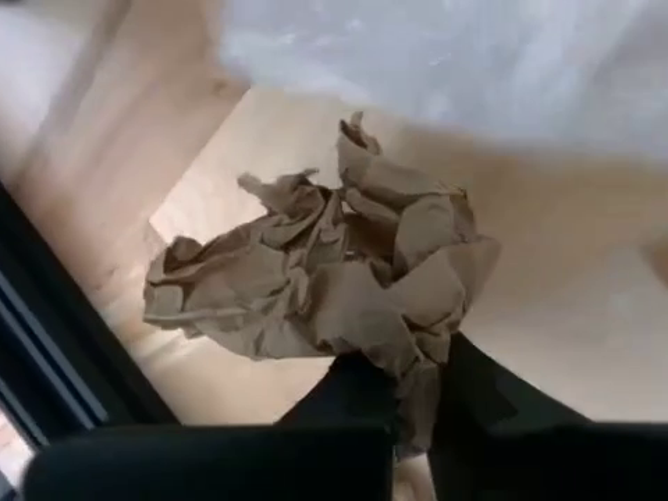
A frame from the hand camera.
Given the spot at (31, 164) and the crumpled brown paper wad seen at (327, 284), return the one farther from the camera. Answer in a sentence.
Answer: When the spot at (31, 164) and the crumpled brown paper wad seen at (327, 284) are compared by camera distance, the farther is the spot at (31, 164).
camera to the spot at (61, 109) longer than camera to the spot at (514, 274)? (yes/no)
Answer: yes
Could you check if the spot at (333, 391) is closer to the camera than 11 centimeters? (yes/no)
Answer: yes
